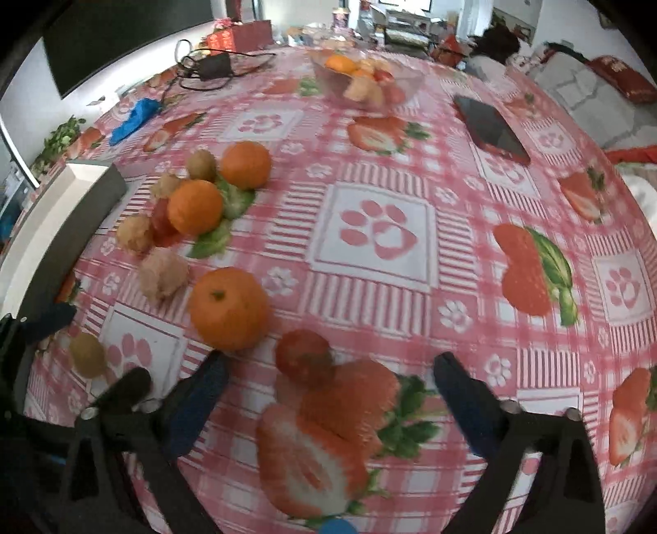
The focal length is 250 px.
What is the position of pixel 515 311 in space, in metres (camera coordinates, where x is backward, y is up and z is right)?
(-0.125, -0.019, 0.114)

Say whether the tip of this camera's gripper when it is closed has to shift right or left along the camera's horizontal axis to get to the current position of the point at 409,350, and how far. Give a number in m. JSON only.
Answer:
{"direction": "right", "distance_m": 0.037}

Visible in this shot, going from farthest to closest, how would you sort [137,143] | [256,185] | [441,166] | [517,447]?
[137,143]
[441,166]
[256,185]
[517,447]

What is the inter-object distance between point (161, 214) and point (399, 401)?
6.94 inches

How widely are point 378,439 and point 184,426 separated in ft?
0.265

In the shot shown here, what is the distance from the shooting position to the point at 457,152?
0.648 feet

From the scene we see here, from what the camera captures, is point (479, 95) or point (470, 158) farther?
point (479, 95)

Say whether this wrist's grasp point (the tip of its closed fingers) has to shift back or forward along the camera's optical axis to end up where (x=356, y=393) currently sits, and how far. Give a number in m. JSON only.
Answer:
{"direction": "back", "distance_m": 0.022}

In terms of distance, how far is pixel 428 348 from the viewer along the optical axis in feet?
0.382

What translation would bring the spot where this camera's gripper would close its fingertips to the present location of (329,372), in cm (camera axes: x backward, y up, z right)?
(2.8, -0.2, -0.2)

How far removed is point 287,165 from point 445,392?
0.181 metres

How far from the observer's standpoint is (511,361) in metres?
0.111

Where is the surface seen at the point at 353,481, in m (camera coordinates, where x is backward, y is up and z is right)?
(-0.087, -0.090, 0.010)

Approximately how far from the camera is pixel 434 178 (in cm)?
17.6

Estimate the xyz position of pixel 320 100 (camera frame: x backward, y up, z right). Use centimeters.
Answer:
(-24.1, 20.9, -1.2)

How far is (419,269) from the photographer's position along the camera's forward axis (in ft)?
0.450

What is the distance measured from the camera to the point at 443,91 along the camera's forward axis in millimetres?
289

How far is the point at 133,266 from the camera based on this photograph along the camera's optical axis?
137 mm

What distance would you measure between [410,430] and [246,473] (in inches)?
3.09

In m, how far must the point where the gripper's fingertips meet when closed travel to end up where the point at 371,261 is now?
0.052

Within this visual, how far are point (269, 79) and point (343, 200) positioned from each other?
30.2 centimetres

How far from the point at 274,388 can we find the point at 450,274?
0.371ft

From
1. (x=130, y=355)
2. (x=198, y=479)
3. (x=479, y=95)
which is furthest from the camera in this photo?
(x=479, y=95)

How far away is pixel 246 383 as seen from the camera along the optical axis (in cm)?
10.8

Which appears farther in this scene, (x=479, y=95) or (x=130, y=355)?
(x=479, y=95)

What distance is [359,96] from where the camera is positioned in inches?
8.06

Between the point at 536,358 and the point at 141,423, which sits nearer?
the point at 141,423
